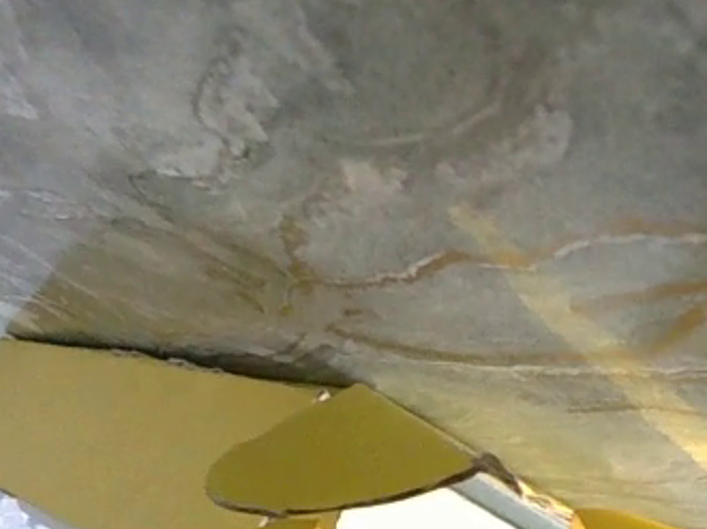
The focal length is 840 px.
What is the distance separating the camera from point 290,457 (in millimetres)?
115

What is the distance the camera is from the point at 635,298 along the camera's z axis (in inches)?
2.45

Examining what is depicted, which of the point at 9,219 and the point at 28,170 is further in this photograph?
the point at 9,219

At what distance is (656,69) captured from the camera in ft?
0.129

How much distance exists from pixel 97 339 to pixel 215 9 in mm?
131

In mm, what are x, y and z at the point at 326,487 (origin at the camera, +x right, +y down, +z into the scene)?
(-3, 29, 110)

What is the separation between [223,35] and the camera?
0.052 metres

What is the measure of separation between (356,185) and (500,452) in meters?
0.075

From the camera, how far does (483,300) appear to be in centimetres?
7.4

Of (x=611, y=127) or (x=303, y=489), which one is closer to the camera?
(x=611, y=127)

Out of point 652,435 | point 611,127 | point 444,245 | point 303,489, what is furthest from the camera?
point 303,489

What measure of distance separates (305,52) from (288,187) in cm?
2.0

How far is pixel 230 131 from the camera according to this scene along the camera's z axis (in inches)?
2.53

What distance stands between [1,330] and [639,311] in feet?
0.610

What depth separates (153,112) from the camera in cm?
6.7

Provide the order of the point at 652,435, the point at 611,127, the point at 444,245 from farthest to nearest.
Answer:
the point at 652,435
the point at 444,245
the point at 611,127

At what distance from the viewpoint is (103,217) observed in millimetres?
97

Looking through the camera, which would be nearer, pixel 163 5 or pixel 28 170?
pixel 163 5

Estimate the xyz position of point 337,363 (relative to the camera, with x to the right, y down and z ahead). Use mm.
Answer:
(-2, 13, 114)

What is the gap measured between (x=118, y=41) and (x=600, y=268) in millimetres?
38

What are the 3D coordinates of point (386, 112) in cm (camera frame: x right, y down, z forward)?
(0.2, -1.0, 5.3)

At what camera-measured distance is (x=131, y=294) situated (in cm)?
12.5

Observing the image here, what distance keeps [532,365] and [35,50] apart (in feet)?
0.175
